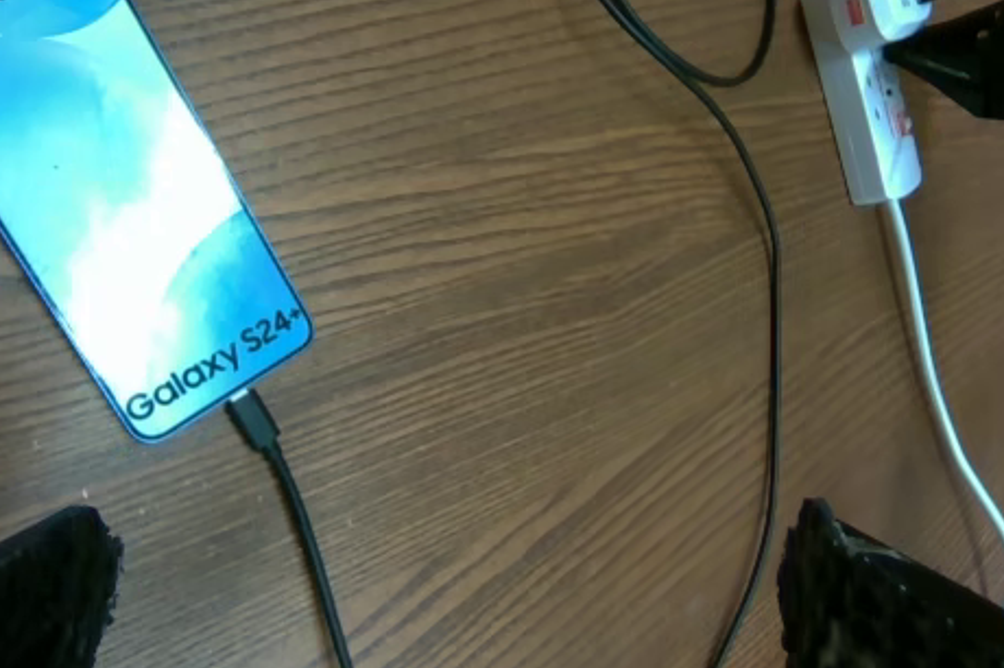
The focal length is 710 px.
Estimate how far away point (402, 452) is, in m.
0.301
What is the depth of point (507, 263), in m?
0.337
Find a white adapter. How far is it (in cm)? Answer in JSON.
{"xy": [865, 12], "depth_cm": 43.8}
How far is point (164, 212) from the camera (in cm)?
25.1
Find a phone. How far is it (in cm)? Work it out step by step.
Pixel: (27, 57)
Edges: (5, 237), (196, 114)
Size in the image = √((196 − 5)² + (237 − 114)²) = 227 px
Real size ≈ 7.5 cm
Depth = focal length × real size / size in the image = 710 × 7.5 / 227 = 23.5 cm
